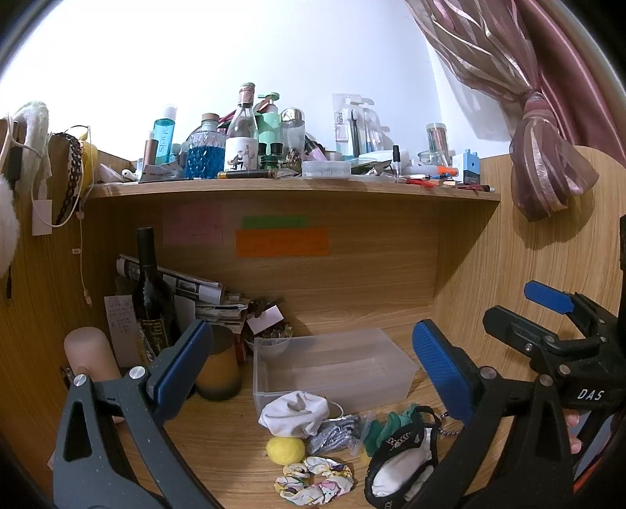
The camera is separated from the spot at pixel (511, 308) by 34.8 centimetres.
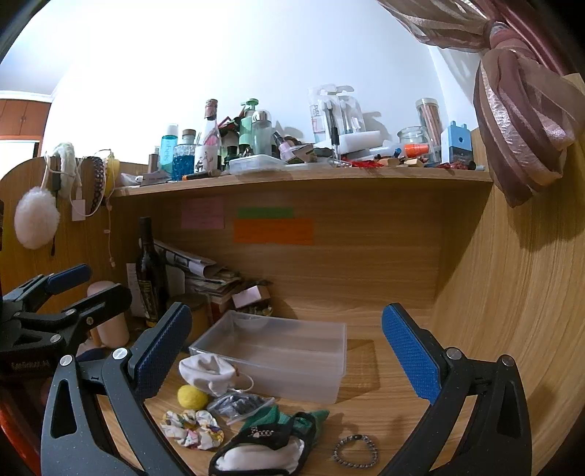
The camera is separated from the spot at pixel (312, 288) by 54.6 centimetres.
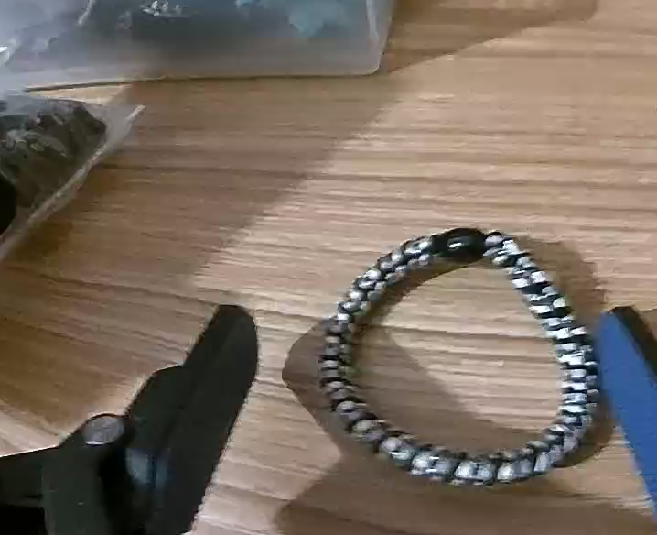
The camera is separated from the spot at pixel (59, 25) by 19.2 centimetres.
